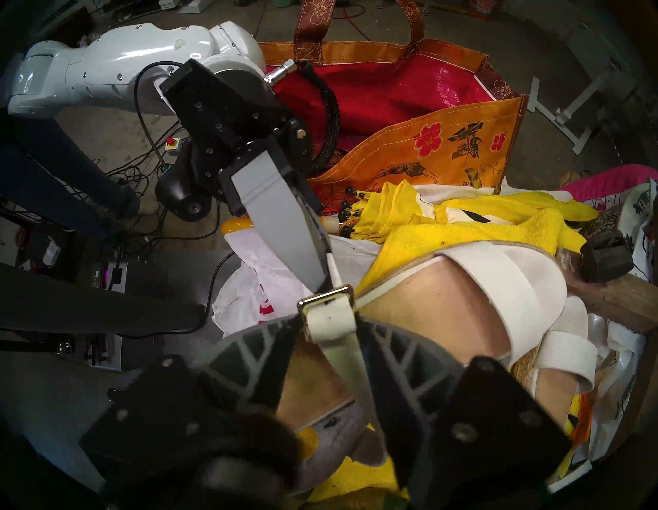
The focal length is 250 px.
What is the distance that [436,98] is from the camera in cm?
38.7

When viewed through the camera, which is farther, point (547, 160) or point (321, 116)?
point (547, 160)

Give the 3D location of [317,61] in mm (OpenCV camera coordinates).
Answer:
(-11, -242, 302)

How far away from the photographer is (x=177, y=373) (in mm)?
68

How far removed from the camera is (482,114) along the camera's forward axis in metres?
0.25

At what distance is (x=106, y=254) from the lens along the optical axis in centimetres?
106.2

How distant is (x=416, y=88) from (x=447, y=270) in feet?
1.20

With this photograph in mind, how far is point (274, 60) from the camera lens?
293 millimetres

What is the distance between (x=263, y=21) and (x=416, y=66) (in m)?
2.06

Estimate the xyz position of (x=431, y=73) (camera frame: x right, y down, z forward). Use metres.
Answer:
(0.172, -0.285, 0.371)

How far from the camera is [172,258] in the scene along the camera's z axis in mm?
1074

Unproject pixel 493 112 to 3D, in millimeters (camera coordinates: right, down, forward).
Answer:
(189, -153, 251)

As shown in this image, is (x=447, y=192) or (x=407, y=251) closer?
(x=407, y=251)

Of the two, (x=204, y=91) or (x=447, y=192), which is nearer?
(x=204, y=91)

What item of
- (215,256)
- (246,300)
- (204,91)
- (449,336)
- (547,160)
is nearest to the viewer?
(204,91)

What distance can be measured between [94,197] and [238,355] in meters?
1.29

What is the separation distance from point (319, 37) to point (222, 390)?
0.36 metres

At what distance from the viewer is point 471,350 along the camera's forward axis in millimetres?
154

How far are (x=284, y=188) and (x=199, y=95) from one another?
0.06 m

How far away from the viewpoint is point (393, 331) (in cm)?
9.9

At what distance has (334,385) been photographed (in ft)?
0.47

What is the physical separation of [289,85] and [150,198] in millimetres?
1219

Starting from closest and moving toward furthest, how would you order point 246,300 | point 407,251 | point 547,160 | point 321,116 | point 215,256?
point 407,251 → point 246,300 → point 321,116 → point 215,256 → point 547,160
